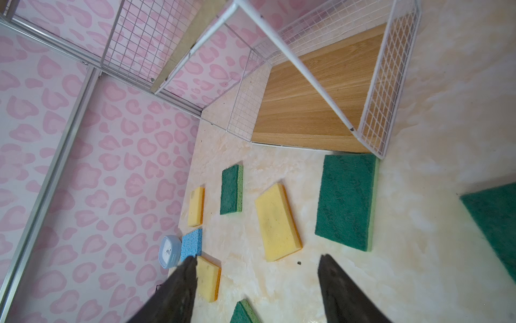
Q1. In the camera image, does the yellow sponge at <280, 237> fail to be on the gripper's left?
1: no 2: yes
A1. 2: yes

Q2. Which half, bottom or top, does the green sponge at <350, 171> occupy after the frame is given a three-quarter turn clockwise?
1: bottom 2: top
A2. 2: top

